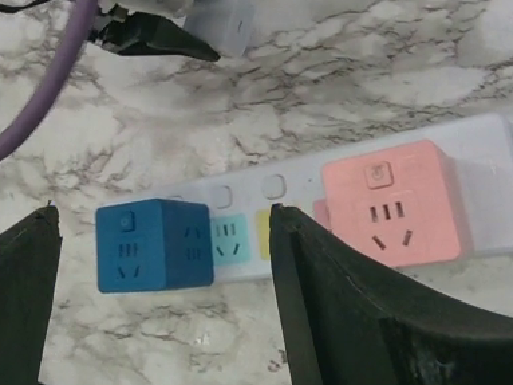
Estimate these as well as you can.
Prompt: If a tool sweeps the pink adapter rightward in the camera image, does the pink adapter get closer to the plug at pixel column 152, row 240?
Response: no

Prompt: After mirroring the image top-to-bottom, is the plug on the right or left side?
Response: left

